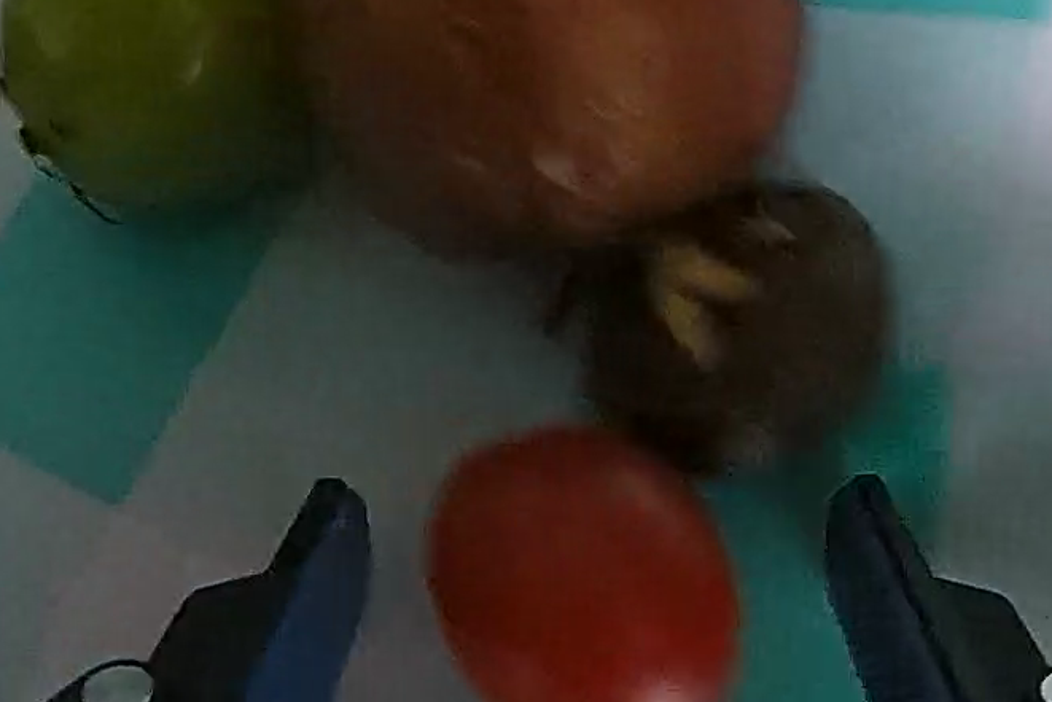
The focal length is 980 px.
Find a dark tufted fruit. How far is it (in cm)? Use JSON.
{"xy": [737, 319], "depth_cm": 12.8}
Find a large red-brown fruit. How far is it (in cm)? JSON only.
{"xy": [543, 11], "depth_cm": 12.4}
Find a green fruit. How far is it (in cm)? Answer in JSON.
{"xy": [155, 50], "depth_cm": 14.6}
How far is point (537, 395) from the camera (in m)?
0.153
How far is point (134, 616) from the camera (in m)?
0.133
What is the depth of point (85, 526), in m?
0.142
